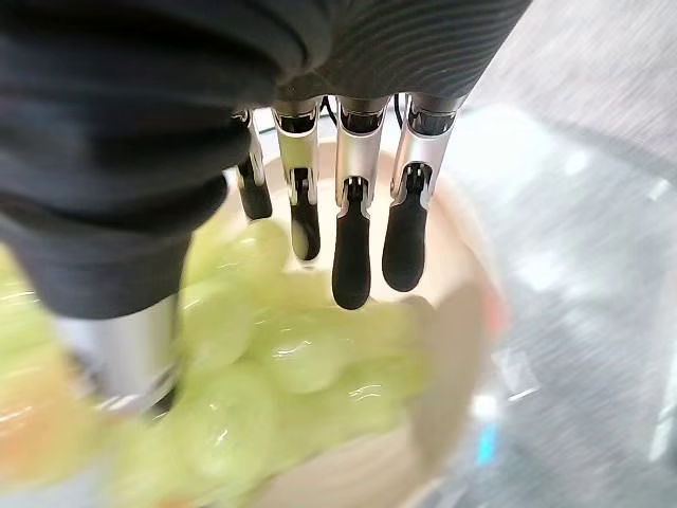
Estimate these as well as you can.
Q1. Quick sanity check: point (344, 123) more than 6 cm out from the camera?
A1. Yes.

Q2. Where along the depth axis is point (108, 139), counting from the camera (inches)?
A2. Approx. 1.6 in.

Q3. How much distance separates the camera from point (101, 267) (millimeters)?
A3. Approx. 54 mm.

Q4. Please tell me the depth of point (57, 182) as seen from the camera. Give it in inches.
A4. Approx. 1.7 in.

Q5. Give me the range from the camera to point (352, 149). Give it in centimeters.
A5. Approx. 11.9 cm.

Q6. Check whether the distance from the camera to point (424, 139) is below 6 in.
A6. Yes.

